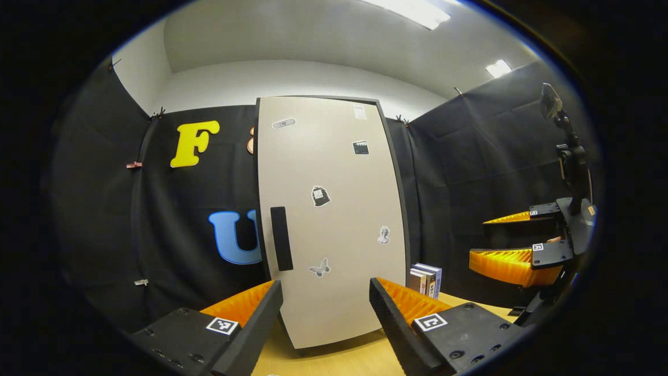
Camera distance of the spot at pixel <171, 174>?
0.70 meters, roughly.

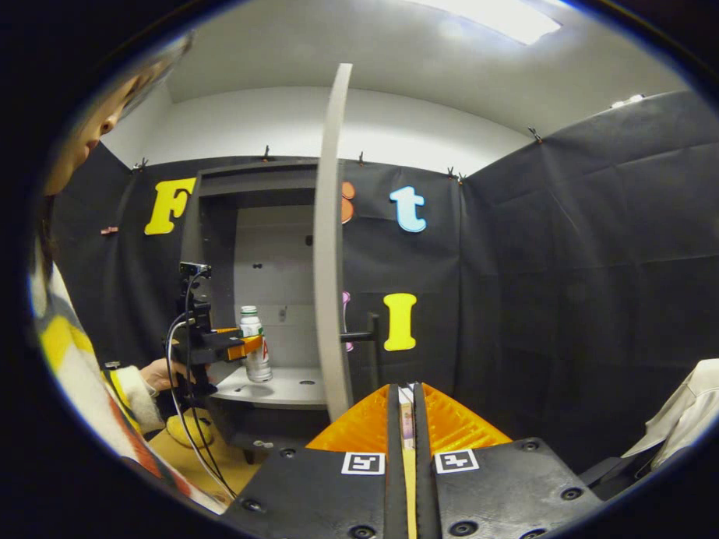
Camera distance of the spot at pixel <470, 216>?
1.20 meters, roughly.

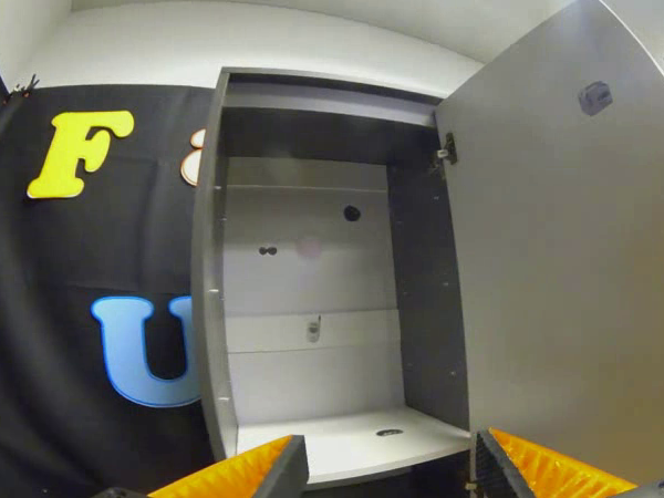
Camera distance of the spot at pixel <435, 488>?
0.51 meters, roughly.

